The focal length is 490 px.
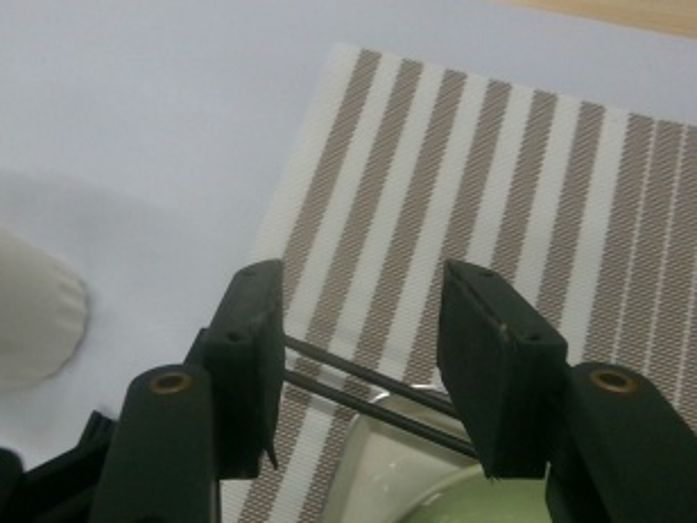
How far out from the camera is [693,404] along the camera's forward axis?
0.202m

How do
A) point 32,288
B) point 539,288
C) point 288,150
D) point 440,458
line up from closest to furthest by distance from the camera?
point 32,288
point 440,458
point 539,288
point 288,150

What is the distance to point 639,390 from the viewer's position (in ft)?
0.224

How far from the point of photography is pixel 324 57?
10.23 inches

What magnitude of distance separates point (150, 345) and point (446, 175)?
0.158 metres

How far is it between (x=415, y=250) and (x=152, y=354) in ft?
0.417

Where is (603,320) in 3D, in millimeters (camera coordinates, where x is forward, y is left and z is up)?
(214, -107, -25)

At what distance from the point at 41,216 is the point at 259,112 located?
12.2 centimetres

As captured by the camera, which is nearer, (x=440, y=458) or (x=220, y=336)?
(x=220, y=336)

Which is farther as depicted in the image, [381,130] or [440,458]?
[381,130]

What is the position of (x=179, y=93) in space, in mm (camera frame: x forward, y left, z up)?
(257, 90, 89)

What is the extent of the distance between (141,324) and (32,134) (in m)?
0.127

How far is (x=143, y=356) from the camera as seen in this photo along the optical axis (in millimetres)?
215

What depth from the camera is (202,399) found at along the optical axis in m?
0.064

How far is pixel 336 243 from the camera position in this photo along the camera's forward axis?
0.228 m

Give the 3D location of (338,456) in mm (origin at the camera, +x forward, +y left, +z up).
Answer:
(200, 4, -80)

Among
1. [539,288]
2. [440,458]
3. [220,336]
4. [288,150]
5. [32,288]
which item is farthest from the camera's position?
[288,150]

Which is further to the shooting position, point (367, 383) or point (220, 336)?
point (367, 383)

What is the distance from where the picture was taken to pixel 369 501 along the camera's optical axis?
0.638 feet

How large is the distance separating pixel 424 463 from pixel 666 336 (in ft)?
0.373

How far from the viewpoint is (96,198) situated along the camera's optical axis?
9.45 inches

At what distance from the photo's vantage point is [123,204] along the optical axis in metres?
0.238

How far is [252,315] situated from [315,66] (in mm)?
210
